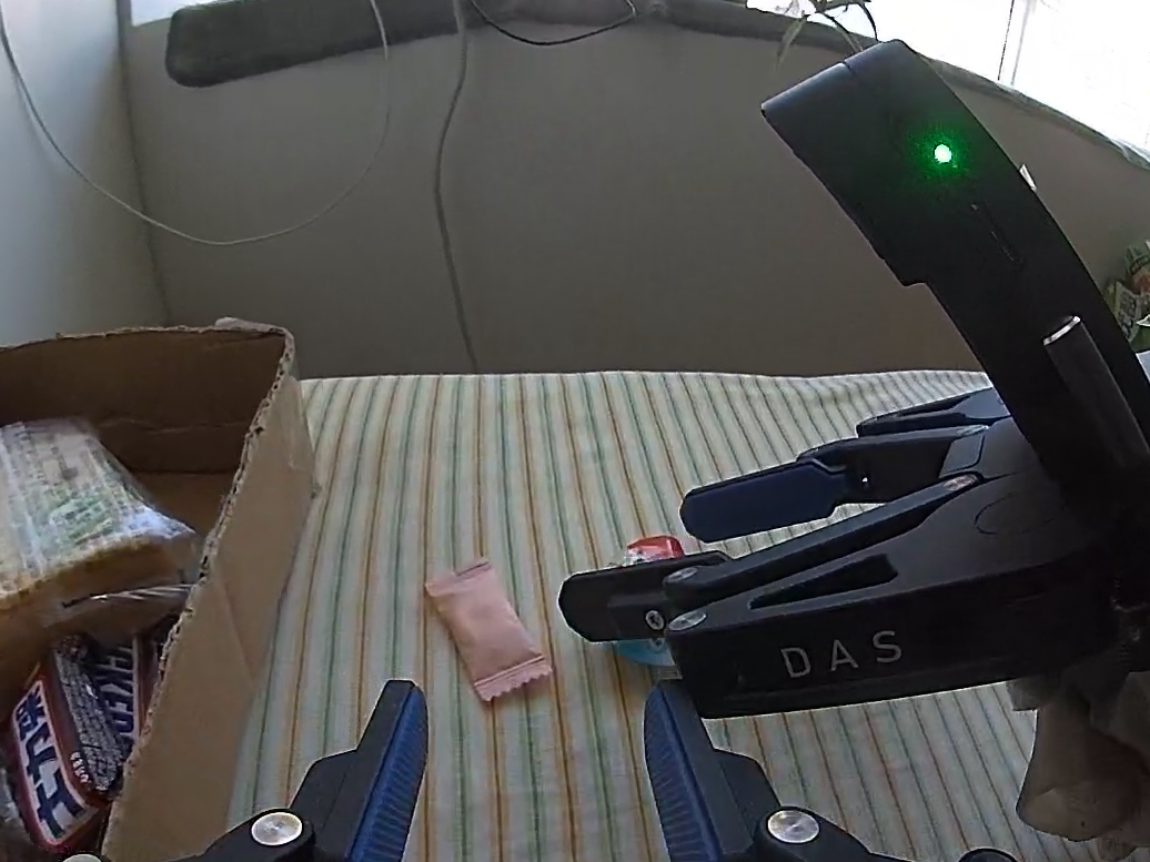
How far apart are the corrugated cardboard box seen at [204, 419] and the pink snack packet seen at [500, 655] in real space, point to point in millimeters? Answer: about 144 mm
Figure out whether the pink snack packet seen at [500, 655] or the corrugated cardboard box seen at [204, 419] is nearer the camera. Answer: the pink snack packet
Estimate the pink snack packet seen at [500, 655]'s real width, not how big it looks in the image. Measure in millimeters. Answer: about 20 mm
